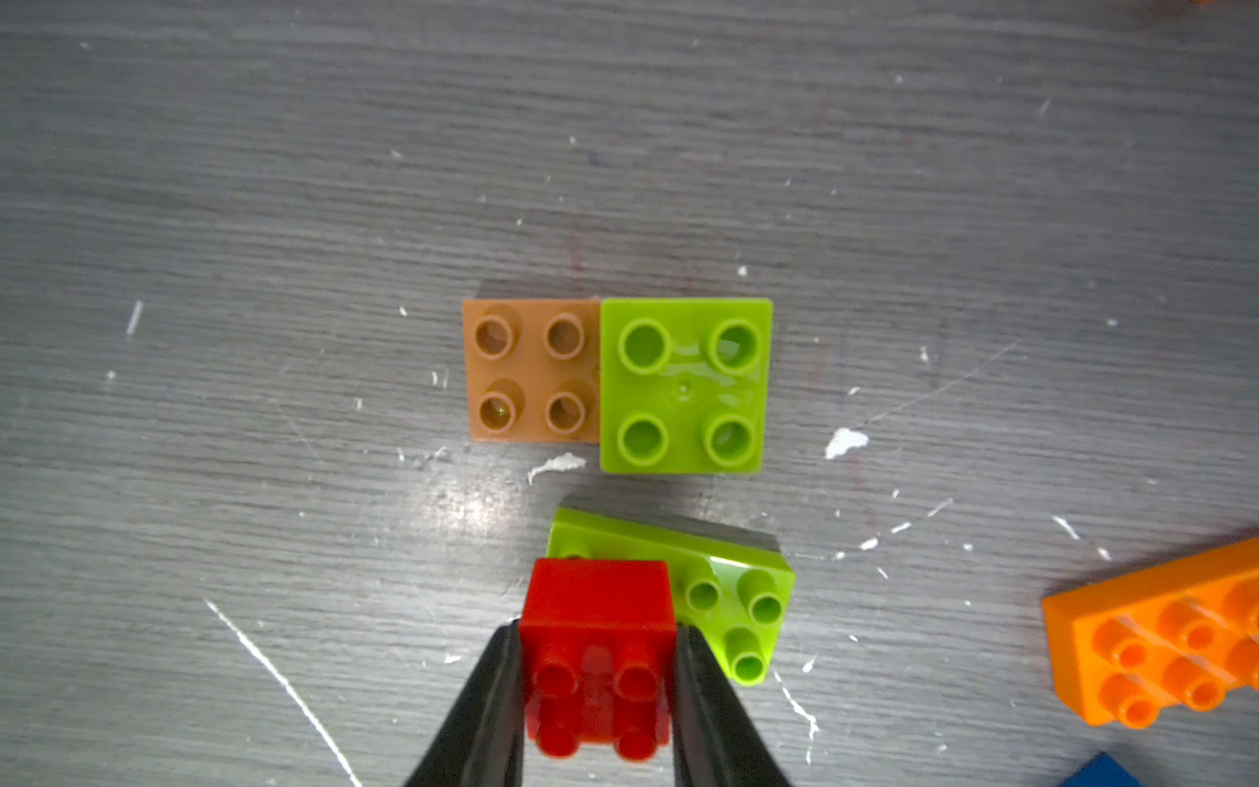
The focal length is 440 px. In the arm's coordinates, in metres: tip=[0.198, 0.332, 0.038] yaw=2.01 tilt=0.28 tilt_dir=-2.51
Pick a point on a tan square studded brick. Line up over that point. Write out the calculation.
Tan square studded brick: pixel (532, 372)
Going straight down, the gripper lands at: (616, 647)
Offset right in the picture: about -0.020 m
Offset up in the picture: about 0.054 m
Picture right, in the arm's axes = (cos(yaw), sin(yaw)) = (cos(2.01), sin(2.01)) = (-0.425, 0.905)
Picture up, in the arm's axes = (-sin(yaw), cos(yaw)) = (-0.905, -0.425)
Move = offset right * picture right + offset up * picture up = -0.020 * (-0.425, 0.905) + 0.054 * (-0.905, -0.425) = (-0.040, -0.041) m
New position = tip + move = (0.198, 0.332) + (-0.040, -0.041) = (0.158, 0.291) m
Distance to move = sqrt((-0.040)^2 + (-0.041)^2) = 0.057 m
Lined up already (within 0.02 m)? 0.057 >= 0.02, so no
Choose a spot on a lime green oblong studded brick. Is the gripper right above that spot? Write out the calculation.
Lime green oblong studded brick: pixel (739, 599)
Going straight down, the gripper lands at: (616, 647)
Offset right in the picture: about 0.030 m
Offset up in the picture: about 0.001 m
Picture right, in the arm's axes = (cos(yaw), sin(yaw)) = (cos(2.01), sin(2.01)) = (-0.425, 0.905)
Picture up, in the arm's axes = (-sin(yaw), cos(yaw)) = (-0.905, -0.425)
Move = offset right * picture right + offset up * picture up = 0.030 * (-0.425, 0.905) + 0.001 * (-0.905, -0.425) = (-0.014, 0.027) m
New position = tip + move = (0.198, 0.332) + (-0.014, 0.027) = (0.184, 0.359) m
Distance to move = sqrt((-0.014)^2 + 0.027^2) = 0.030 m
Lined up (within 0.02 m)? 0.030 >= 0.02, so no
